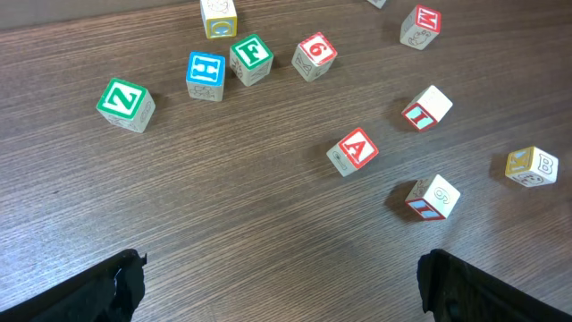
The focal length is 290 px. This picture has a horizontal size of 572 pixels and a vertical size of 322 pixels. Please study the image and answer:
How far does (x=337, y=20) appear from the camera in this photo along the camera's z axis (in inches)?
12.86

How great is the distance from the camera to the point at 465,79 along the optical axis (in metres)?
0.342

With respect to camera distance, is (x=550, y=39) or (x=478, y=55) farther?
(x=550, y=39)

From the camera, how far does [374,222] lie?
273 millimetres

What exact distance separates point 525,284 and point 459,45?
0.908 feet

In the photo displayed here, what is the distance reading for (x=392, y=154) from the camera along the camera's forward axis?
0.970 ft

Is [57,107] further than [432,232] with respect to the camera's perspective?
No

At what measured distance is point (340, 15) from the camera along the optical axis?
329 millimetres

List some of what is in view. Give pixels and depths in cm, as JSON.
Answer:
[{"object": "cube", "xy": [354, 149], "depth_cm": 25.5}]

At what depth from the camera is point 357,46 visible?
0.322 metres

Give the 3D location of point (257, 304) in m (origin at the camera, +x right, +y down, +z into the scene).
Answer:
(-0.024, 0.116, 0.235)

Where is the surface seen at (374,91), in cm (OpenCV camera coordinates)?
(9.4, -7.5, 31.1)

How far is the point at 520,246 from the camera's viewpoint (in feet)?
0.978

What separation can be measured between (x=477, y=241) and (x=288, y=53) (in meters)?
0.271

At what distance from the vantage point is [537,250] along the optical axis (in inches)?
11.83

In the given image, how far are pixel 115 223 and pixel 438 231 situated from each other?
291 millimetres

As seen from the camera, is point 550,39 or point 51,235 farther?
point 550,39

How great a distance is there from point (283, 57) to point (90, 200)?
0.716 feet
